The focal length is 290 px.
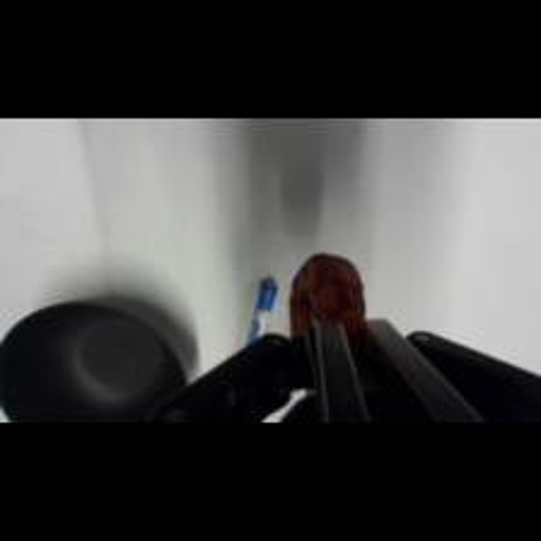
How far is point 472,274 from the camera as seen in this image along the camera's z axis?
12.60 inches

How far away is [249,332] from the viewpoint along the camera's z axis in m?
0.320

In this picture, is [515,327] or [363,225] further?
[515,327]

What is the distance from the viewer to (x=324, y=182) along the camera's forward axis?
0.954 ft

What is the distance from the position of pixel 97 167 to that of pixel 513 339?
48.7cm

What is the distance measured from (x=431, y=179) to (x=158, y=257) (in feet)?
0.948

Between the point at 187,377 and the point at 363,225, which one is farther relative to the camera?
the point at 363,225

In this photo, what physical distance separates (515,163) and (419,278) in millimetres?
147

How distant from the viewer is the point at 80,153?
276 millimetres

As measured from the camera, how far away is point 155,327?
0.265 m

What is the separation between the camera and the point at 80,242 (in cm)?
29.5

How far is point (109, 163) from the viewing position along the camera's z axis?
27.8cm

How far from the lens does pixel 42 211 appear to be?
28.6 cm

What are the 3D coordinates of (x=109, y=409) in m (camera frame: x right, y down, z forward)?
(-0.182, 0.153, 0.329)

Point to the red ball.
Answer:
[327,291]

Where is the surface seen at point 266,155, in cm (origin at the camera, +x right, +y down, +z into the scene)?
(-0.5, -11.5, 28.3)

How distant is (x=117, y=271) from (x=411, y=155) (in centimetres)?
32.1
